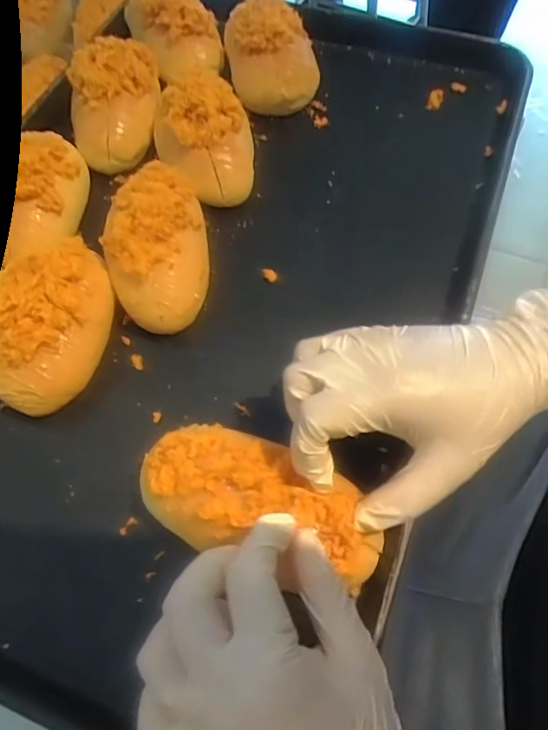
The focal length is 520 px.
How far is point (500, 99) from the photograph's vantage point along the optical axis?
0.480 m

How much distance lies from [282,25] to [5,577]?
48.8 centimetres

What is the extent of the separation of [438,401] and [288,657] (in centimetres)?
13.0

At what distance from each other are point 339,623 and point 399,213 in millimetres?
320

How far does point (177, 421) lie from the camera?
0.358 m

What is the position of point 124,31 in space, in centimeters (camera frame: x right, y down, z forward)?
(-16.3, -36.4, 57.1)

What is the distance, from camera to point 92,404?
1.205 feet

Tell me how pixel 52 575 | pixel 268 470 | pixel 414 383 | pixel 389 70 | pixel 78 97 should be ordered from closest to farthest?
pixel 414 383 → pixel 268 470 → pixel 52 575 → pixel 78 97 → pixel 389 70

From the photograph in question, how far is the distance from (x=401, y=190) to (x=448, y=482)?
27.7 cm

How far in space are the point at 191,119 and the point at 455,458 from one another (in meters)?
0.331

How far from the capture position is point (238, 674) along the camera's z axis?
200 mm

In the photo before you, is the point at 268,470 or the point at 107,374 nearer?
the point at 268,470

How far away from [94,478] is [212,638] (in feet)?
0.550

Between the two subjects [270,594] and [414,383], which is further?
[414,383]

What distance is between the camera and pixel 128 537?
0.323m

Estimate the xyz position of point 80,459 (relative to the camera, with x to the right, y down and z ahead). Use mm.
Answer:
(-129, 63, 349)

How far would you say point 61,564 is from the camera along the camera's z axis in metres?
0.318

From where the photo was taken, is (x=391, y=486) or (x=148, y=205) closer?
(x=391, y=486)

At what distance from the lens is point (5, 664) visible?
287 millimetres

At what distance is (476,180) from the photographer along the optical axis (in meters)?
0.441

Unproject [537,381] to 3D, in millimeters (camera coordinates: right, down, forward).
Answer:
(128, 8, 256)

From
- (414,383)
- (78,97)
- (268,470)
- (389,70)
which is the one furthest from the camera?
(389,70)

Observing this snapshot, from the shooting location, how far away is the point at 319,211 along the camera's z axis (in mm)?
443
